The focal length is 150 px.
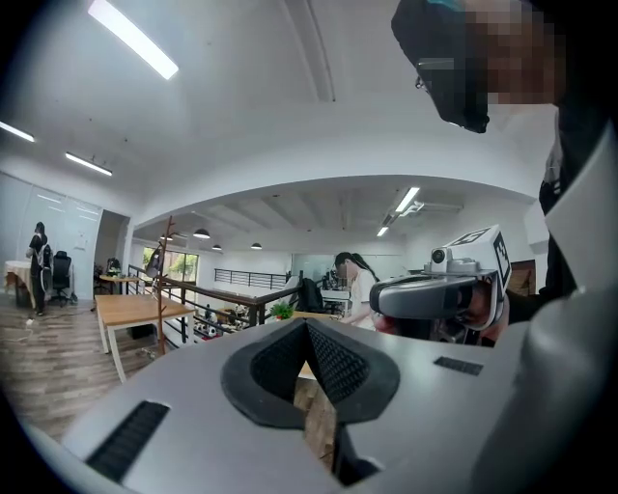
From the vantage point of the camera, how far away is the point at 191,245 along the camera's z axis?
20.589 ft

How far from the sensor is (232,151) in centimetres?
172.7

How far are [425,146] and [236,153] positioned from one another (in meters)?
2.30

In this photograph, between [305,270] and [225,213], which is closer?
[225,213]

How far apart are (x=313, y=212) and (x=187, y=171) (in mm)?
4413

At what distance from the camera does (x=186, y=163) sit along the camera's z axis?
2108 mm

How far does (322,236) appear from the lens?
24.871 ft

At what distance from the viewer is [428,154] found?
1076 millimetres

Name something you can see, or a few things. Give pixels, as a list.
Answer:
- thin wooden coat stand (159, 299)

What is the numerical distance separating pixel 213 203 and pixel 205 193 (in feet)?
0.63

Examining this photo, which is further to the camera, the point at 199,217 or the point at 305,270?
the point at 305,270

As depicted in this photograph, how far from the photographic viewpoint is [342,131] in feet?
4.36

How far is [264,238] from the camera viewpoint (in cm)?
835.6

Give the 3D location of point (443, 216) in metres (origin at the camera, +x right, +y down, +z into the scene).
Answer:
(4.841, -1.087, 4.086)

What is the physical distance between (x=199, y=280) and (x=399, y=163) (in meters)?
10.76

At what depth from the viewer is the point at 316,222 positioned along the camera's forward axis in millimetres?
6839

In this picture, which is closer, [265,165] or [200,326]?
[265,165]

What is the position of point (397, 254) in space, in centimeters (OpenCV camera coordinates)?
(439.0, 37.0, 658.4)
